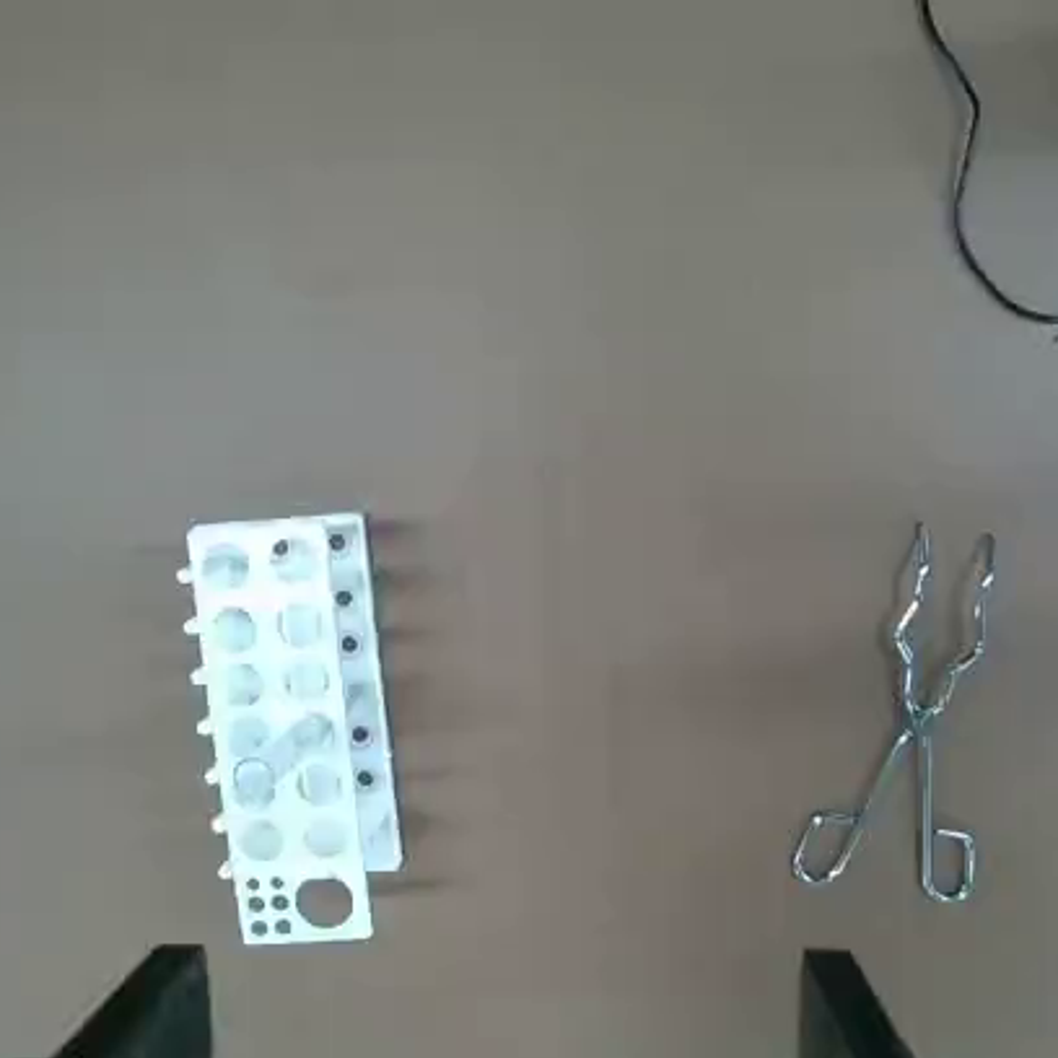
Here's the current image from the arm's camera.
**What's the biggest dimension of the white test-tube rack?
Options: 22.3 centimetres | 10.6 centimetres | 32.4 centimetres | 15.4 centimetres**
22.3 centimetres

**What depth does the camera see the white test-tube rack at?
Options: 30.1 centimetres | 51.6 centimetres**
51.6 centimetres

